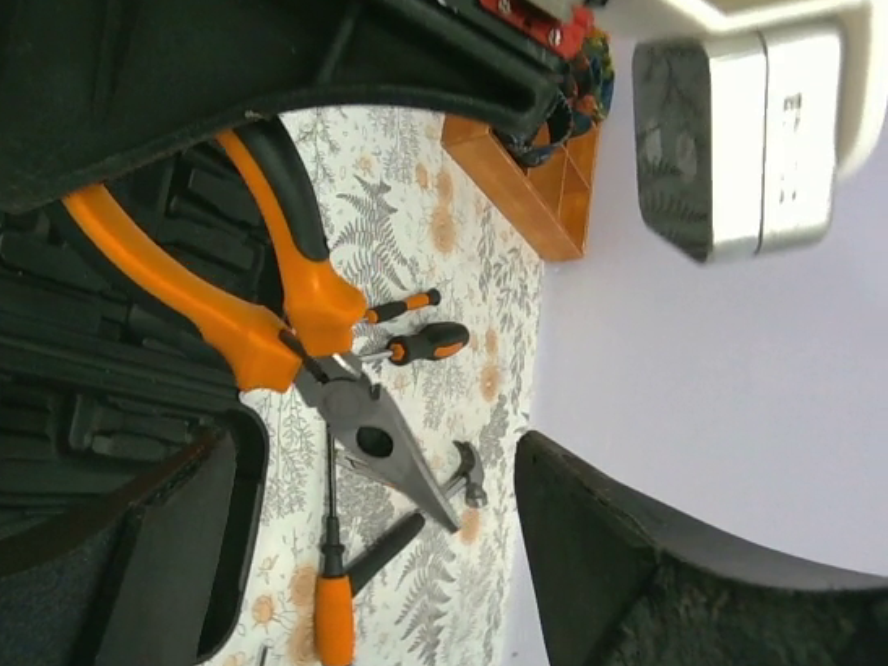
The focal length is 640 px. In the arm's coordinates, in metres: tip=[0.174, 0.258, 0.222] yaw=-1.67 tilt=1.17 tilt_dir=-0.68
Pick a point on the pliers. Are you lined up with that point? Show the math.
Pliers: pixel (273, 354)
Where the gripper would land if it went straight down: (5, 408)
Error right in the image ≈ -0.006 m (measured in the arm's xy plane; from this camera angle, the point appears right of the landing spot)
Error up in the image ≈ 0.021 m
Image right, in the arm's axes = (cos(yaw), sin(yaw)) = (cos(-1.67), sin(-1.67)) = (-0.099, -0.995)
Image up, in the arm's axes = (-sin(yaw), cos(yaw)) = (0.995, -0.099)
Move = error right × image right + error up × image up = -0.006 × (-0.099, -0.995) + 0.021 × (0.995, -0.099) = (0.021, 0.004) m
Goal = tip + move = (0.174, 0.258) + (0.021, 0.004) = (0.195, 0.262) m
Distance to move = √(0.021² + 0.004²) = 0.021 m
Lined up (within 0.02 m)? 0.021 ≥ 0.02, so no
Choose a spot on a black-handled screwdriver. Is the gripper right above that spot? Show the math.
Black-handled screwdriver: pixel (439, 340)
Where the gripper would land if it went straight down: (5, 408)
Error right in the image ≈ 0.338 m
Error up in the image ≈ 0.040 m
Image right, in the arm's axes = (cos(yaw), sin(yaw)) = (cos(-1.67), sin(-1.67)) = (-0.099, -0.995)
Image up, in the arm's axes = (-sin(yaw), cos(yaw)) = (0.995, -0.099)
Move = error right × image right + error up × image up = 0.338 × (-0.099, -0.995) + 0.040 × (0.995, -0.099) = (0.006, -0.340) m
Goal = tip + move = (0.174, 0.258) + (0.006, -0.340) = (0.180, -0.082) m
Distance to move = √(0.006² + (-0.340)²) = 0.340 m
Lined up (within 0.02 m)? 0.340 ≥ 0.02, so no
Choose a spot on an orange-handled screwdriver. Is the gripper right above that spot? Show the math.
Orange-handled screwdriver: pixel (380, 314)
Where the gripper would land if it went straight down: (5, 408)
Error right in the image ≈ 0.280 m
Error up in the image ≈ 0.058 m
Image right, in the arm's axes = (cos(yaw), sin(yaw)) = (cos(-1.67), sin(-1.67)) = (-0.099, -0.995)
Image up, in the arm's axes = (-sin(yaw), cos(yaw)) = (0.995, -0.099)
Move = error right × image right + error up × image up = 0.280 × (-0.099, -0.995) + 0.058 × (0.995, -0.099) = (0.030, -0.284) m
Goal = tip + move = (0.174, 0.258) + (0.030, -0.284) = (0.204, -0.026) m
Distance to move = √(0.030² + (-0.284)²) = 0.286 m
Lined up (within 0.02 m)? 0.286 ≥ 0.02, so no
